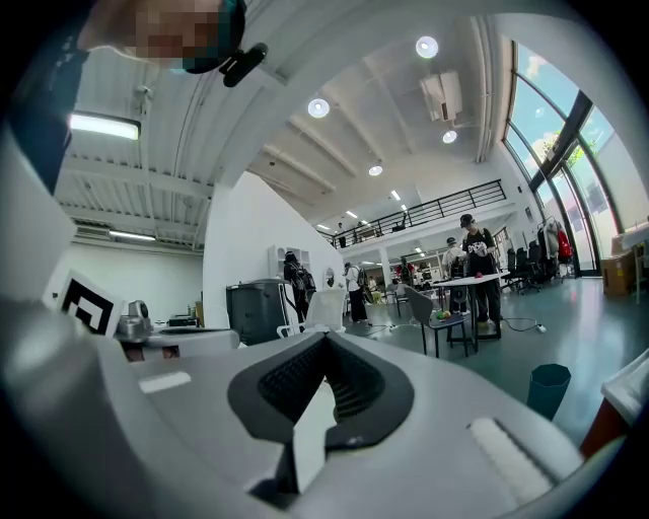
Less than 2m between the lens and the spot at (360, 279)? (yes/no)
No
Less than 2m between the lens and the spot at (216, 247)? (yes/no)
Yes
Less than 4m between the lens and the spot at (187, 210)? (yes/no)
Yes
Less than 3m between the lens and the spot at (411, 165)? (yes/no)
No
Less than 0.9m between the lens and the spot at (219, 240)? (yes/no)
No
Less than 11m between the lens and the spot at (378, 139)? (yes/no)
Yes
